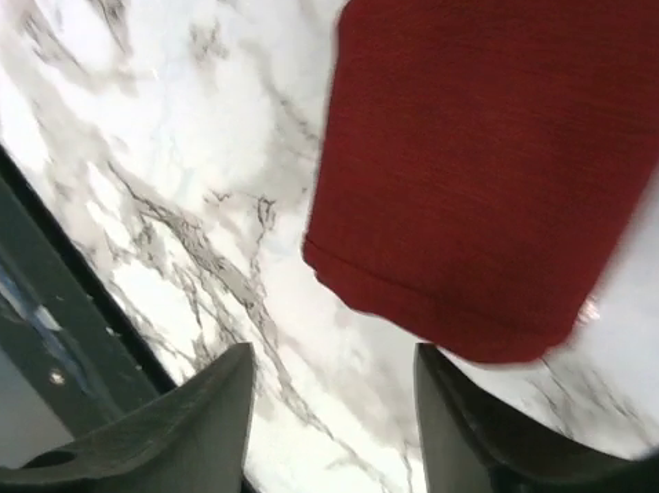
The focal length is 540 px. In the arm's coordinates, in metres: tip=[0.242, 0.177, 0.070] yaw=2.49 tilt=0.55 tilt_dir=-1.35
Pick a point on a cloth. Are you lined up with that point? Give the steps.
Cloth: at (514, 90)
Where the gripper would land: (405, 267)
Offset right in the image ≈ 0.034 m
Offset up in the image ≈ 0.066 m
Image right, in the arm's axes = (cos(yaw), sin(yaw)) = (cos(2.49), sin(2.49)) = (-0.795, 0.606)
Image up, in the arm's axes = (-sin(yaw), cos(yaw)) = (-0.606, -0.795)
Move = offset right · image right + offset up · image up = 0.034 · (-0.795, 0.606) + 0.066 · (-0.606, -0.795) = (-0.067, -0.032) m
Goal = tip + move = (0.242, 0.177) + (-0.067, -0.032) = (0.175, 0.145) m
Length of the move = √((-0.067)² + (-0.032)²) = 0.074 m
Lined up (within 0.02 m)? 0.074 ≥ 0.02, so no
